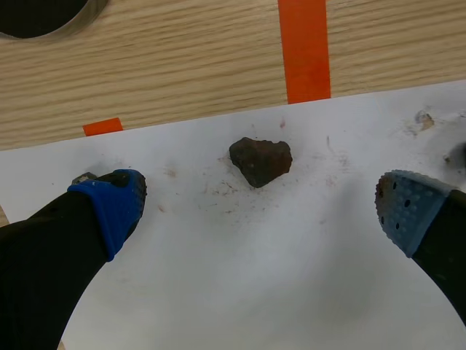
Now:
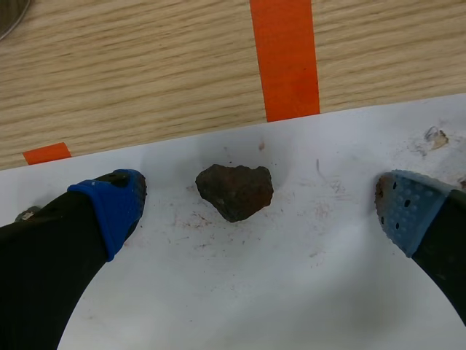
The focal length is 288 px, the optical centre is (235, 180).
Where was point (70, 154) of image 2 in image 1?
[122, 128]
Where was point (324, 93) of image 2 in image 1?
[334, 82]
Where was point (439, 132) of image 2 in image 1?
[426, 115]
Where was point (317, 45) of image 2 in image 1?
[329, 43]
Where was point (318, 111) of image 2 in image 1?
[329, 96]
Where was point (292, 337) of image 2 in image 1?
[302, 302]
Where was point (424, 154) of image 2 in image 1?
[415, 134]
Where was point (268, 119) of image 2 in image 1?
[288, 102]
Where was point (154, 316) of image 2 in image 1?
[180, 278]
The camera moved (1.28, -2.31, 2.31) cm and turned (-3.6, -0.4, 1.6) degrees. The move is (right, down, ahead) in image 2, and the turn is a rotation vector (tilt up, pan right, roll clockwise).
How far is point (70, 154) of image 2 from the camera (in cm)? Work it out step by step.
Match in image 1: (122, 128)
Lens distortion: small
With the camera's turn undone = (122, 128) rotated by (3.6, 0.4, -1.6) degrees = (121, 112)
Shift in x = 121 - 70 = 51 px
Pixels from centre = 121 - 235 = -114 px
Depth = (focal length × move right - pixels from centre × move ahead) / shift = (288 × 1.28 - (-114) × 2.31) / 51 = (368.64 - (-263.34)) / 51 = 631.98 / 51 = 12.4 cm
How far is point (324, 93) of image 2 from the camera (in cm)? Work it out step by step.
Match in image 1: (334, 82)
Lens distortion: small
With the camera's turn undone = (334, 82) rotated by (3.6, 0.4, -1.6) degrees = (336, 58)
Shift in y = 58 - 93 = -35 px
Pixels from centre = 58 - 180 = -122 px
Depth = (focal length × move down - pixels from centre × move ahead) / shift = (288 × (-2.31) - (-122) × 2.31) / (-35) = (-665.28 - (-281.82)) / (-35) = -383.46 / (-35) = 11.0 cm
